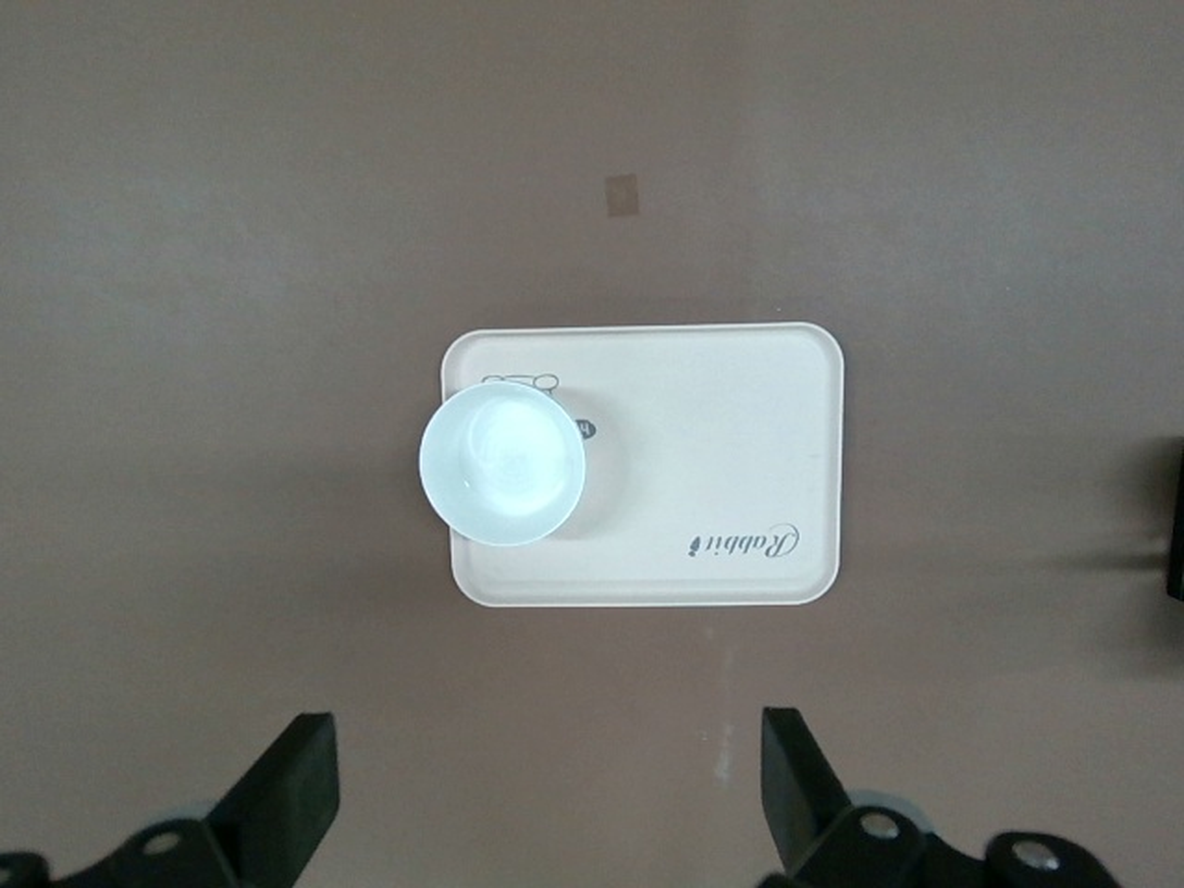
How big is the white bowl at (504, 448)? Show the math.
True span ≈ 11.7 cm
Edge pixels: (420, 463), (583, 463)
Span in pixels = 583 − 420 = 163 px
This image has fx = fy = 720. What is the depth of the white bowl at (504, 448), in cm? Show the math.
Depth = focal length × true span ÷ span in pixels = 720 × 11.7 ÷ 163 = 51.7 cm
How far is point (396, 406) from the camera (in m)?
0.56
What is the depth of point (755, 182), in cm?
52.7
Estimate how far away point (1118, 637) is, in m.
0.57
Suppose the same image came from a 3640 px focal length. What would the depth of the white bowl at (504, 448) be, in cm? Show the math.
Depth = focal length × true span ÷ span in pixels = 3640 × 11.7 ÷ 163 = 261.3 cm
